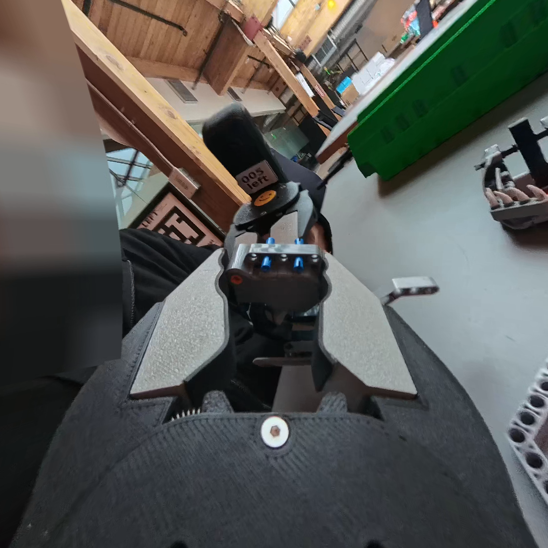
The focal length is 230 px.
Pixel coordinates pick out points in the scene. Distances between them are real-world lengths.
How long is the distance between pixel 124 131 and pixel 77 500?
4.076ft

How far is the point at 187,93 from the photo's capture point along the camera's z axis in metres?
3.942

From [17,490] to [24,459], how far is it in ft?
0.071

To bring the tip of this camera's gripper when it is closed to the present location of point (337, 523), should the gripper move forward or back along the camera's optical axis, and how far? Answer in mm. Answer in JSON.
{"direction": "back", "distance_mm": 114}

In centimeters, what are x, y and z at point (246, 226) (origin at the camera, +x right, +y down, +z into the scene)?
(-2.7, -4.7, 22.8)

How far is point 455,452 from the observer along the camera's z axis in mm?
50

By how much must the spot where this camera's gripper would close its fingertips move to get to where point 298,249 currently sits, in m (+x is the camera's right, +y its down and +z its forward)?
(0.013, 0.001, -0.033)

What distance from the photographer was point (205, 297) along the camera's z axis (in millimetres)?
94

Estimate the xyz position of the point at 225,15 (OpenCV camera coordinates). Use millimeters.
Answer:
(-806, -4275, 3808)

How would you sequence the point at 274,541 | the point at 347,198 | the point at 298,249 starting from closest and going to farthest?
the point at 274,541 < the point at 298,249 < the point at 347,198

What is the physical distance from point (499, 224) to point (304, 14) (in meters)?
7.369

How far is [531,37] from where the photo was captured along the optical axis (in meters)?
0.251

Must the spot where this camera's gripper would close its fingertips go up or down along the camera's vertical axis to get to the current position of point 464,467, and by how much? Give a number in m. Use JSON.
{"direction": "down", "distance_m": 0.055}

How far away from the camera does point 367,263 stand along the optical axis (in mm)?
263

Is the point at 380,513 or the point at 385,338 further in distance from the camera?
the point at 385,338

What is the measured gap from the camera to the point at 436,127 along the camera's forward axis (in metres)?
0.325

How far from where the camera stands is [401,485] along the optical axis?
43 millimetres

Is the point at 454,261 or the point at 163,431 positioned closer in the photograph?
the point at 163,431

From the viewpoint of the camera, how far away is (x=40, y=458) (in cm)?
20.8

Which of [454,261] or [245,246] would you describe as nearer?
[245,246]

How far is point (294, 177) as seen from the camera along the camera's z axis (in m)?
1.372

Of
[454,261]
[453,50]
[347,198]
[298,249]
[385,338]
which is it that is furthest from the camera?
[347,198]

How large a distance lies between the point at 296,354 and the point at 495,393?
0.096 meters

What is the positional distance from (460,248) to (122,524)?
234 millimetres

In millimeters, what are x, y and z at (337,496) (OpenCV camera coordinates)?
(11, 40, 41)

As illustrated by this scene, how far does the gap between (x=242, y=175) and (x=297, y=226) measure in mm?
91

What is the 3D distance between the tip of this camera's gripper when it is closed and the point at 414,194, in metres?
0.247
